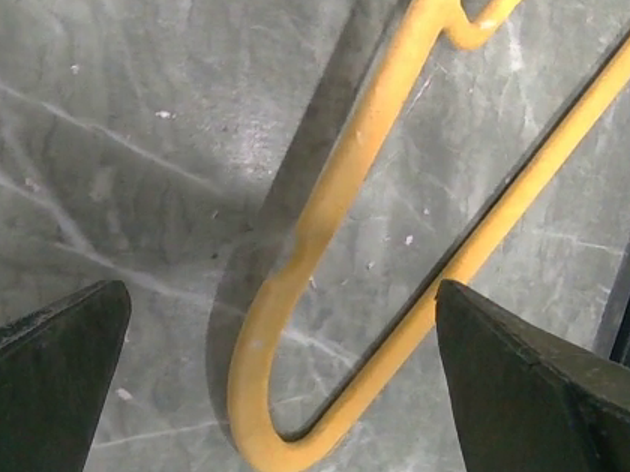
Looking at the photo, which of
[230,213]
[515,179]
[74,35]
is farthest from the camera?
[515,179]

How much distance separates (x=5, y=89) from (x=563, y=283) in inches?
8.28

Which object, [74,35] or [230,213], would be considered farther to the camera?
[230,213]

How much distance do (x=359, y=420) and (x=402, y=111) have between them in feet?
0.350

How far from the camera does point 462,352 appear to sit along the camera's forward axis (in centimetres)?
13.1

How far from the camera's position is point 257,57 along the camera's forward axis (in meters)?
0.152

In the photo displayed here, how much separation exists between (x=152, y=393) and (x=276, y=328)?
0.130ft

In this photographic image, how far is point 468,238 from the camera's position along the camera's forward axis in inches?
8.14

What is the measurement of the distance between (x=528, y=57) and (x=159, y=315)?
0.145 m

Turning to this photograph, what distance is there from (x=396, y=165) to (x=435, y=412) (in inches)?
3.95

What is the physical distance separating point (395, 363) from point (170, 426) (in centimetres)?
7.8

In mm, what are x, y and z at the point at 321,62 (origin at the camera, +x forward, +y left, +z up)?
(161, -2, 48)

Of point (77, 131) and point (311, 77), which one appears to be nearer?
point (77, 131)

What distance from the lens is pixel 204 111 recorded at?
0.150 meters

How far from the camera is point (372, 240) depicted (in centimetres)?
18.8

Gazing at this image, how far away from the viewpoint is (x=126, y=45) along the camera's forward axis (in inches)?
5.35

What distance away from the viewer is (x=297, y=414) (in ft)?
0.634

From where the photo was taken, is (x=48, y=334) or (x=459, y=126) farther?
(x=459, y=126)

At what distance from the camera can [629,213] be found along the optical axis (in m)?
0.250

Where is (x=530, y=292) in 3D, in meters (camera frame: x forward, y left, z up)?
(0.232, -0.084, -0.022)

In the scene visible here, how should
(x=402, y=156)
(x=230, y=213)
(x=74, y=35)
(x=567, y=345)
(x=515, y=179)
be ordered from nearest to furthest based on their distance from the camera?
(x=567, y=345)
(x=74, y=35)
(x=230, y=213)
(x=402, y=156)
(x=515, y=179)

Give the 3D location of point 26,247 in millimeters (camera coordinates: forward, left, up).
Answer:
(138, 69, -3)

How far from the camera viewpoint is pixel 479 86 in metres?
0.190
